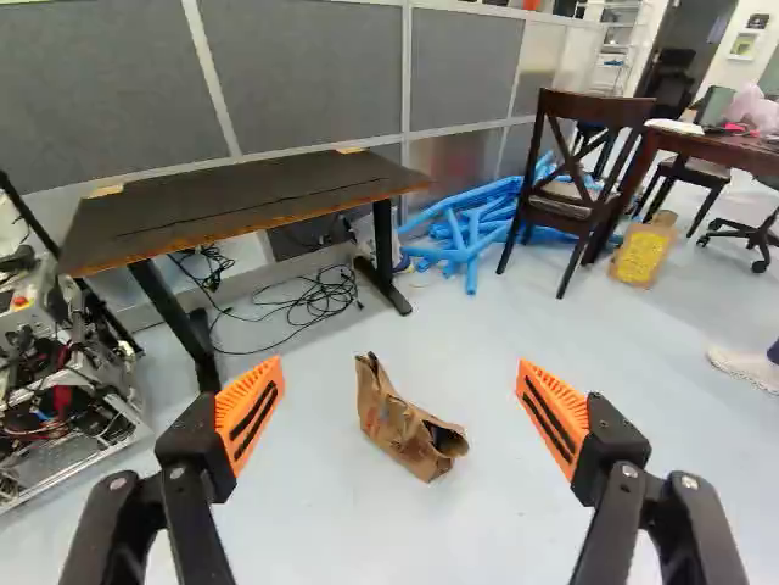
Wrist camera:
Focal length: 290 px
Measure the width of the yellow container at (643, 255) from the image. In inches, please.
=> About 9.5 in
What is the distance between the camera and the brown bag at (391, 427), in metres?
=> About 0.861 m
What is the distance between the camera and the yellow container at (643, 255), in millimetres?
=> About 1581 mm
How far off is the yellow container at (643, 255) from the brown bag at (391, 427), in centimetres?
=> About 166.0 cm
